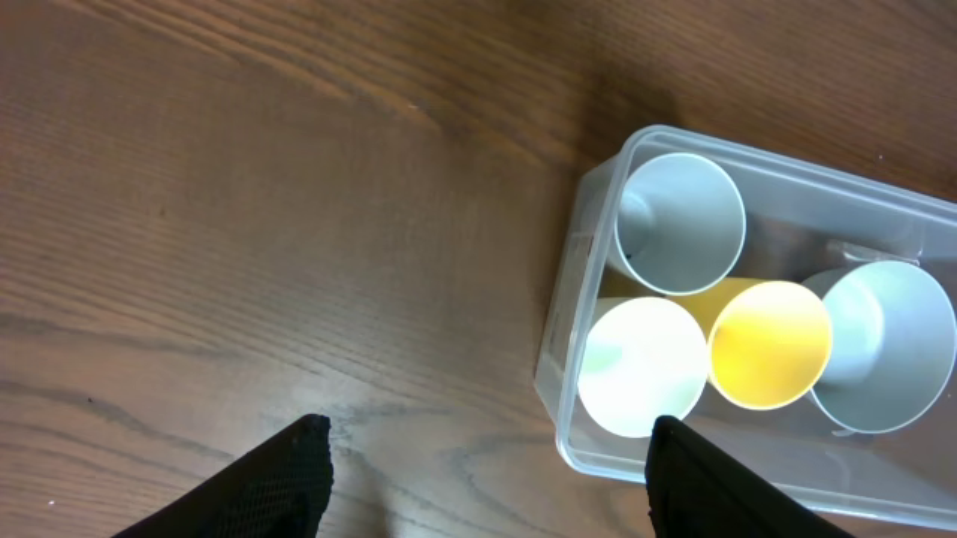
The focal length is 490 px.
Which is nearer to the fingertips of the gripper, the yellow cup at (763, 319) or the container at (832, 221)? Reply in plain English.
Comparing distances from the fingertips to the yellow cup at (763, 319) and to the container at (832, 221), the shorter one belongs to the yellow cup.
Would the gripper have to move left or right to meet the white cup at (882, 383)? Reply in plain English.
Relative to my fingers, the white cup at (882, 383) is on my right.
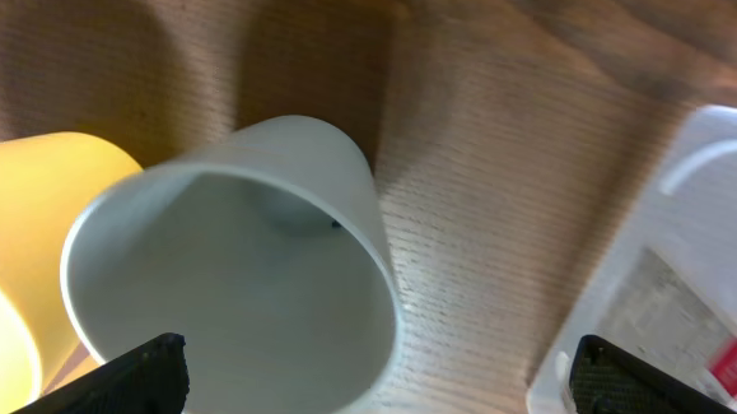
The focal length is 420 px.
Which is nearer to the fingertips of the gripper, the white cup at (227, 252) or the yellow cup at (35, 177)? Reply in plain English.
Comparing distances from the fingertips to the white cup at (227, 252) and to the yellow cup at (35, 177), the shorter one belongs to the white cup.
